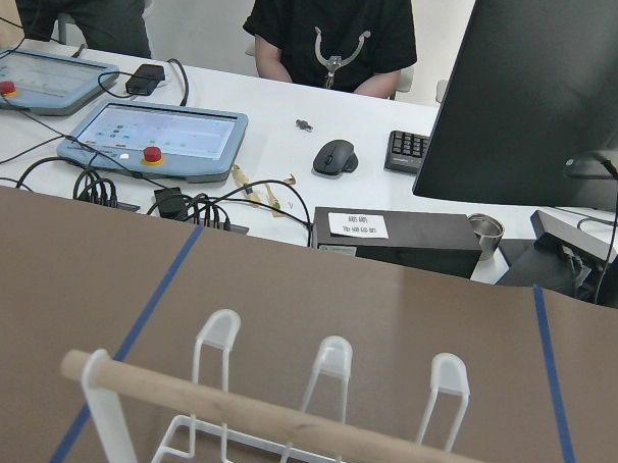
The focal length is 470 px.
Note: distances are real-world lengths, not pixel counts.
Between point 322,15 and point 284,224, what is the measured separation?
0.918m

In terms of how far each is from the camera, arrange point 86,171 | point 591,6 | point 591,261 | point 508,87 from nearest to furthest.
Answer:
point 591,6
point 508,87
point 86,171
point 591,261

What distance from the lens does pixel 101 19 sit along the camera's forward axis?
4.533ft

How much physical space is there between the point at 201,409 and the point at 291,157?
71.7 cm

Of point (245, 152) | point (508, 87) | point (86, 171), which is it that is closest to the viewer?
point (508, 87)

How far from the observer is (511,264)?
0.713 m

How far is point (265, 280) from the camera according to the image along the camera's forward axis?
0.513 meters

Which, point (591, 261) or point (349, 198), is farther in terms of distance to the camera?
point (349, 198)

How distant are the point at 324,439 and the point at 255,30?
1.493 meters

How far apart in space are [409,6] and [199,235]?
1200mm

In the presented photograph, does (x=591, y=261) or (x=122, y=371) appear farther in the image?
(x=591, y=261)

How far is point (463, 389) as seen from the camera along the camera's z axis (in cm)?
25.3

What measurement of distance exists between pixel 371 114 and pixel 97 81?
599mm

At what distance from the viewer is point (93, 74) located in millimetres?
1031

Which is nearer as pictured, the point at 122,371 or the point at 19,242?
the point at 122,371

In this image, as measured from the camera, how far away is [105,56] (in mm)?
1168

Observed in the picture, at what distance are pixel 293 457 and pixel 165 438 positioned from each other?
0.100 meters

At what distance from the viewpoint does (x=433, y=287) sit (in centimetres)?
52.9

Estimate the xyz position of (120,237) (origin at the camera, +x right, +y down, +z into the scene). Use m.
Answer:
(-0.217, 0.006, 0.545)

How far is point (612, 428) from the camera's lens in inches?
16.39

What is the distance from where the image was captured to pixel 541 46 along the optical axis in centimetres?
46.5

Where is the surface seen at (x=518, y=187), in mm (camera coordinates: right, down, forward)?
(264, -56, 593)

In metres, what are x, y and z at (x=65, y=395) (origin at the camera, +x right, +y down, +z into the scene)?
(-0.203, 0.137, 0.396)
